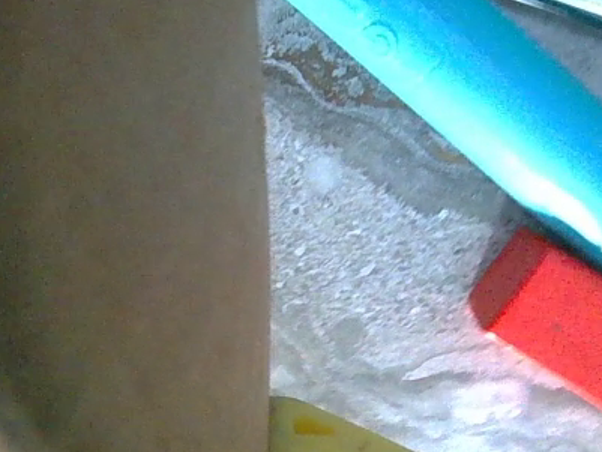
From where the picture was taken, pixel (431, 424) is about 8.1 inches away.
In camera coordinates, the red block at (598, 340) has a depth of 6.4 inches.
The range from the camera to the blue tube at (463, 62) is 5.9 inches.
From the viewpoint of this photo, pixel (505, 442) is 8.0 inches away.
